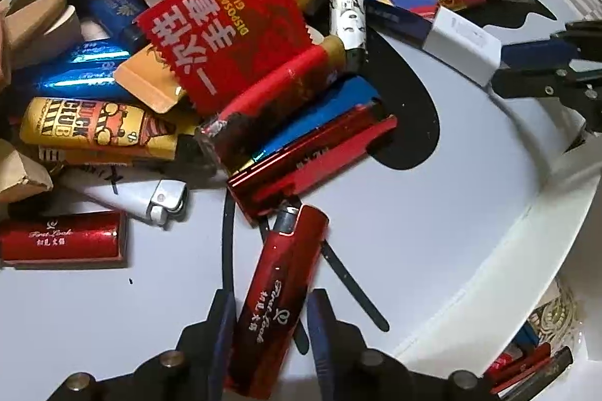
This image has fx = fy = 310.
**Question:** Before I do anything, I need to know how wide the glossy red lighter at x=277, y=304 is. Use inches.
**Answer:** 0.9in

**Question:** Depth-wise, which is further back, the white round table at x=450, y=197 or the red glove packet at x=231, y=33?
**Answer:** the white round table

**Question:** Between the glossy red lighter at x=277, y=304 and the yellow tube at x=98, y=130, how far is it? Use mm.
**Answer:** 96mm

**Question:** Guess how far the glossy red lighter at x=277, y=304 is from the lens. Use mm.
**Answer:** 117mm

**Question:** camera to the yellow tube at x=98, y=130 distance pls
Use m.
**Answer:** 0.104m

